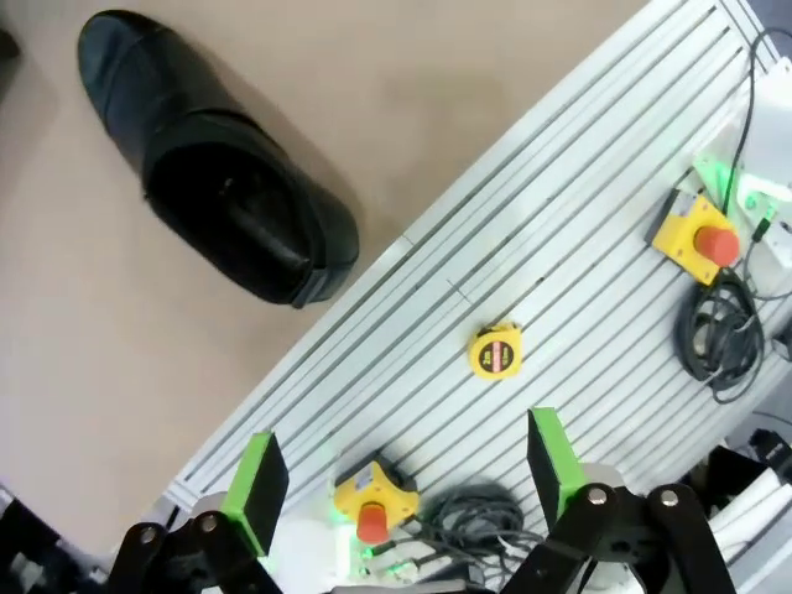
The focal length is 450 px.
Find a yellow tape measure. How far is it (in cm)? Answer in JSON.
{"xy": [496, 347], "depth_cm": 47.7}
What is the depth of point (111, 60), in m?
0.224
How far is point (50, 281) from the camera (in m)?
0.314
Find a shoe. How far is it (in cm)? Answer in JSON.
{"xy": [218, 180], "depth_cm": 23.0}
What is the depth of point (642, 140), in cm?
41.6
